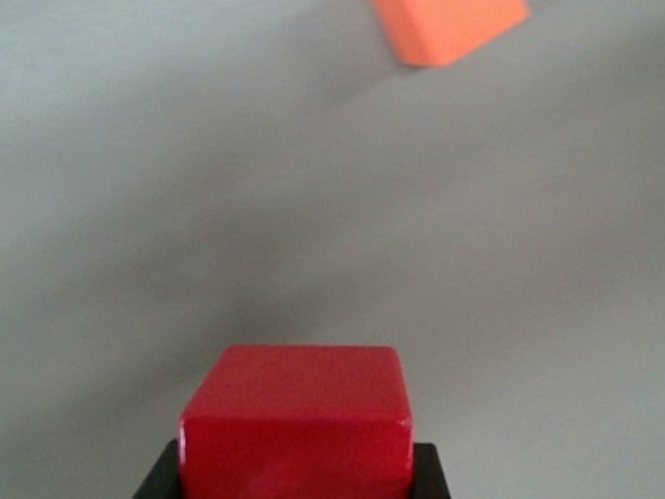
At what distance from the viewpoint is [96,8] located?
0.951ft

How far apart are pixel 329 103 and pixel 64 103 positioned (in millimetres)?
130

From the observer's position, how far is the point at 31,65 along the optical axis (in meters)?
0.290

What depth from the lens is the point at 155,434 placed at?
0.360 meters

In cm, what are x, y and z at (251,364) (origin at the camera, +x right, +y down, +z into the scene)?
(-2.1, 3.0, 16.5)

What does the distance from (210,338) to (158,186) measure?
3.55 inches

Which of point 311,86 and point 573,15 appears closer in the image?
point 311,86

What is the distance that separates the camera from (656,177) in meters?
0.399

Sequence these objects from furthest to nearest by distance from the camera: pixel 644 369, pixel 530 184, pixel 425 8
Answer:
pixel 644 369 → pixel 530 184 → pixel 425 8

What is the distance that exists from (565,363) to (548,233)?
0.313 feet

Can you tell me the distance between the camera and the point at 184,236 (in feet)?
1.088

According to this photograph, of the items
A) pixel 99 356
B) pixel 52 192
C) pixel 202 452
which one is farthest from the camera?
pixel 99 356

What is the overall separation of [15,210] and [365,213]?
7.05 inches

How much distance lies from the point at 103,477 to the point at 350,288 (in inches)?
6.93

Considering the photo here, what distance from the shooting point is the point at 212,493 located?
0.441 feet

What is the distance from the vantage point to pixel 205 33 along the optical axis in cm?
30.5

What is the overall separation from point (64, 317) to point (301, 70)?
177 mm

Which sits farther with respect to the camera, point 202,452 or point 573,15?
point 573,15

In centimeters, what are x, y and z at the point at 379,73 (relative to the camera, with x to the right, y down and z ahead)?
(2.5, -9.4, 33.3)

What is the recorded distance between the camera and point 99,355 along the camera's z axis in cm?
33.8

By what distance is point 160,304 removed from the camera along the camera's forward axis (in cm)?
33.9

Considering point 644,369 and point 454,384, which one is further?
point 644,369

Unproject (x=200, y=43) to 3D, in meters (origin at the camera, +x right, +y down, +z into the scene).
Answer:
(-0.064, -0.101, 0.306)
